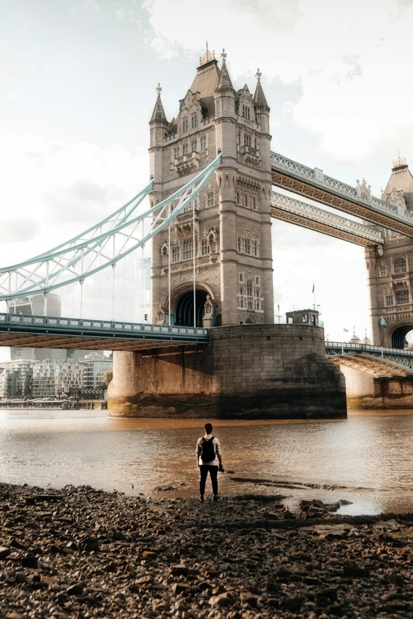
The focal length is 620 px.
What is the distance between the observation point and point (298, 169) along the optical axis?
5583cm

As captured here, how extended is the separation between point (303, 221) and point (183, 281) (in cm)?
1840

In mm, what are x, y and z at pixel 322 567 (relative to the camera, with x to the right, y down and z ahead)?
(1182, 2616, 6572)

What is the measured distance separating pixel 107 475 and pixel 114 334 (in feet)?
81.5

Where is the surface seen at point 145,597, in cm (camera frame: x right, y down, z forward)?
(-54, 252, 567)

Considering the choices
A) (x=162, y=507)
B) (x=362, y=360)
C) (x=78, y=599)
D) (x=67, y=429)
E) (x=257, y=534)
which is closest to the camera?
(x=78, y=599)

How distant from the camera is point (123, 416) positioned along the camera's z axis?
47.0 m

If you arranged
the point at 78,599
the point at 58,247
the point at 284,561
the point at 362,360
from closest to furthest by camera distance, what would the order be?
the point at 78,599 → the point at 284,561 → the point at 58,247 → the point at 362,360

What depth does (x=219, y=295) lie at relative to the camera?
1849 inches

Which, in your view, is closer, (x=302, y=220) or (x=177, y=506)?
(x=177, y=506)

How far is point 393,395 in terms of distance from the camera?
6595cm

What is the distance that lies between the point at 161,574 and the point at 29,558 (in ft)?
4.86

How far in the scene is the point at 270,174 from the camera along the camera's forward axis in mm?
50904

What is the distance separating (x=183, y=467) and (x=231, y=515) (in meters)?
6.56

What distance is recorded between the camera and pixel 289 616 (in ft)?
16.8

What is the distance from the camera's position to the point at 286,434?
2742 cm

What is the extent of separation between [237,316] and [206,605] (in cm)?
4134

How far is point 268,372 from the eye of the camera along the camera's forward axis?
40639 mm

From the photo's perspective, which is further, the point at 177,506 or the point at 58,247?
the point at 58,247

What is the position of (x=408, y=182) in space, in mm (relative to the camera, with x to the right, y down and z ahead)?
(24965, -15755, 76444)

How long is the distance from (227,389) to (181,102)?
2546 centimetres

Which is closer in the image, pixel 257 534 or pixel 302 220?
pixel 257 534

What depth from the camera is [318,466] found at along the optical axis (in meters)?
16.2
